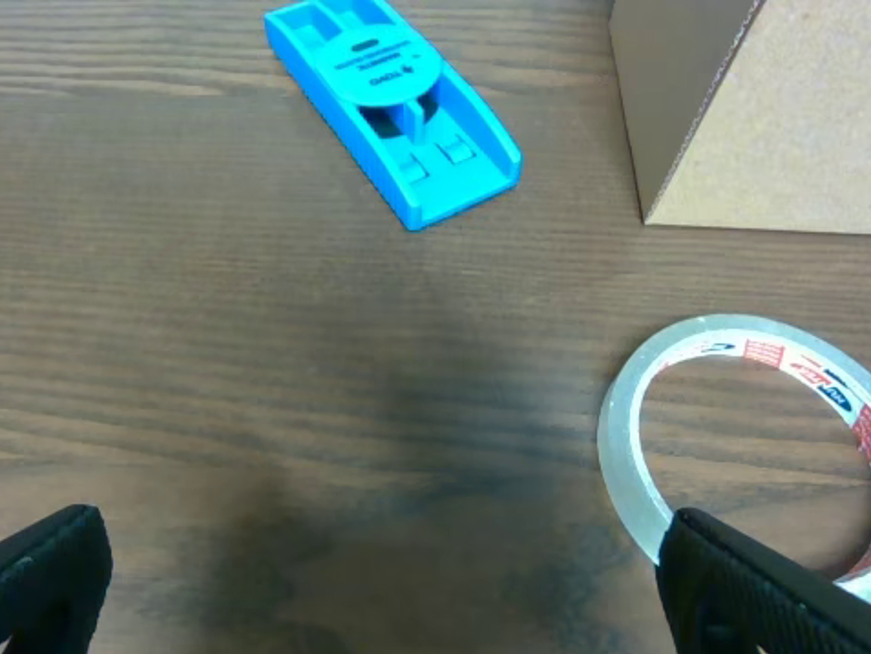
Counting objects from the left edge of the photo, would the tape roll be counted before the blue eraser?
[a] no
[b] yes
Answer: a
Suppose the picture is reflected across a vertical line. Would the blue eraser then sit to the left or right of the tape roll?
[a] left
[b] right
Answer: b
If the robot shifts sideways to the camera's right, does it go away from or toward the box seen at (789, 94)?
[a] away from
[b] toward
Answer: b
